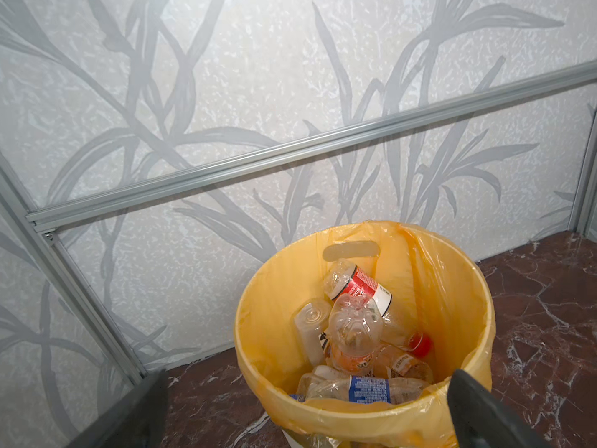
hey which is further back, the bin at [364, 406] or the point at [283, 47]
the point at [283, 47]

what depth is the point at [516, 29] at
54.2 centimetres

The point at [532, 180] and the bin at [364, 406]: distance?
76.2 centimetres

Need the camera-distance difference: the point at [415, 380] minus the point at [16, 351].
-15.7 centimetres

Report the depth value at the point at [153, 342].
66.3 centimetres

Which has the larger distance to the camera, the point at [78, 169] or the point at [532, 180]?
the point at [532, 180]

